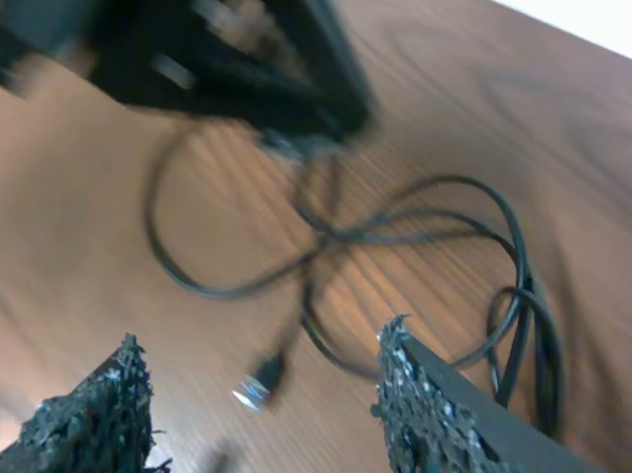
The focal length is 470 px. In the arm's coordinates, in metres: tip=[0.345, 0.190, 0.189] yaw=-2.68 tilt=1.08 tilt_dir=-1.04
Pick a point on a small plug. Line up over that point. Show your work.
Small plug: at (260, 386)
Going straight down, the gripper lands: below the picture
Error right in the picture: about -0.020 m
Error up in the picture: about 0.058 m
Picture right, in the arm's axes = (cos(yaw), sin(yaw)) = (cos(-2.68), sin(-2.68)) = (-0.895, -0.445)
Picture up, in the arm's axes = (-sin(yaw), cos(yaw)) = (0.445, -0.895)
Move = error right * picture right + error up * picture up = -0.020 * (-0.895, -0.445) + 0.058 * (0.445, -0.895) = (0.044, -0.043) m
New position = tip + move = (0.345, 0.190) + (0.044, -0.043) = (0.389, 0.147) m
Distance to move = sqrt(0.044^2 + (-0.043)^2) = 0.062 m
Already lined up (within 0.02 m)? 0.062 >= 0.02, so no
